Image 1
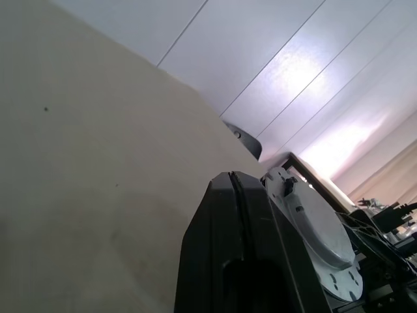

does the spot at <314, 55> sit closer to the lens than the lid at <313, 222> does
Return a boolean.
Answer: False
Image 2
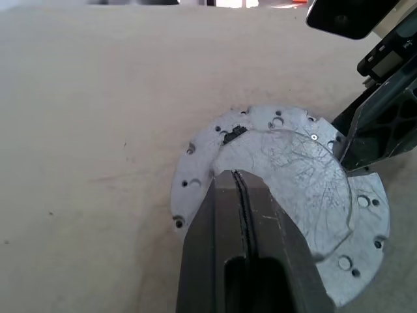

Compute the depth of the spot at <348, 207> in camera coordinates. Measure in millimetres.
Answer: 106 mm
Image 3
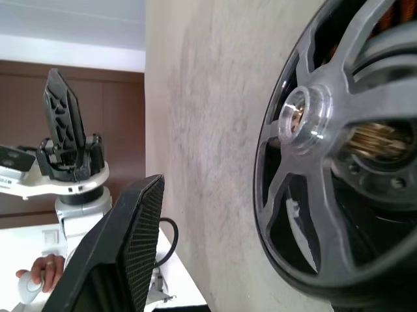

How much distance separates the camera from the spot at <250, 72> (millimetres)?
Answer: 192 mm
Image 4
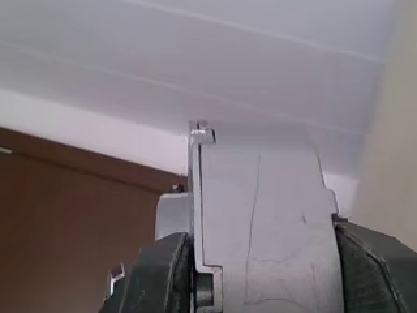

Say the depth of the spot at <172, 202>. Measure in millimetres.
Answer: 120 mm
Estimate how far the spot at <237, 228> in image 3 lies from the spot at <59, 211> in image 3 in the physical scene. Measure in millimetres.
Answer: 209 mm
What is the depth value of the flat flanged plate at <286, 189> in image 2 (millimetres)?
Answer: 110 mm
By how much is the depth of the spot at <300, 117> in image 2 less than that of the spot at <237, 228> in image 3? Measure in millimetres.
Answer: 89 mm
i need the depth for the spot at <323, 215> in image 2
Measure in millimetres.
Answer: 105 mm
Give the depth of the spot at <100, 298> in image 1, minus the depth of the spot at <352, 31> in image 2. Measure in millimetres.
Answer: -27 mm
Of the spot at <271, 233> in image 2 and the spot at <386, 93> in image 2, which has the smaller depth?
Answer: The spot at <271, 233> in image 2
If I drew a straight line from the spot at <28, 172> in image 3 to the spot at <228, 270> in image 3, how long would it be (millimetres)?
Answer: 224 mm
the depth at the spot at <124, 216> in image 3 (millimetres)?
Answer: 70 mm
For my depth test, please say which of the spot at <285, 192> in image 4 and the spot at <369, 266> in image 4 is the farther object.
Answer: The spot at <285, 192> in image 4
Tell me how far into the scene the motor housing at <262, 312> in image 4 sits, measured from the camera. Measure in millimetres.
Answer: 85 mm
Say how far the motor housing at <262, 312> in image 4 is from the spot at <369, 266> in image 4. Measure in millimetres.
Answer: 20 mm
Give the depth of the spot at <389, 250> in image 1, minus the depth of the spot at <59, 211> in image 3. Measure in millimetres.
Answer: -106 mm
